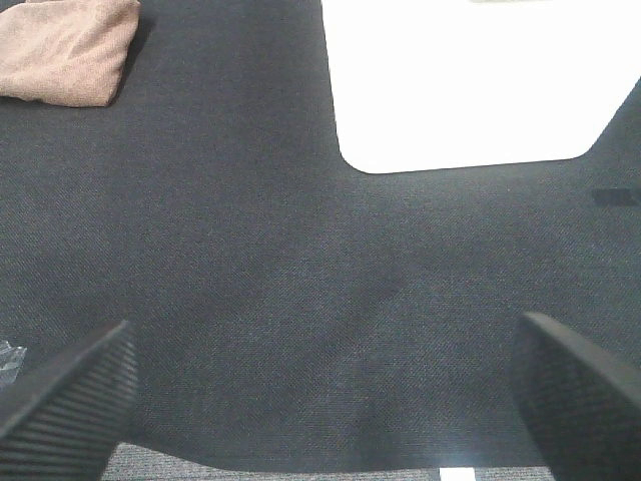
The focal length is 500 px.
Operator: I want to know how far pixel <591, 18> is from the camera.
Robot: Somewhere near 30.3 cm.
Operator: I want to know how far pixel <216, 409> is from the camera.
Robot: Somewhere near 32.6 cm.
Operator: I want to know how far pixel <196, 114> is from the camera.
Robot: Somewhere near 47.8 cm.
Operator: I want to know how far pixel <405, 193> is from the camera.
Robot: Somewhere near 41.8 cm.
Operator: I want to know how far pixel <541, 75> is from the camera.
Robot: Somewhere near 34.3 cm.
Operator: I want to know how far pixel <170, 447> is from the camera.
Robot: Somewhere near 31.4 cm.
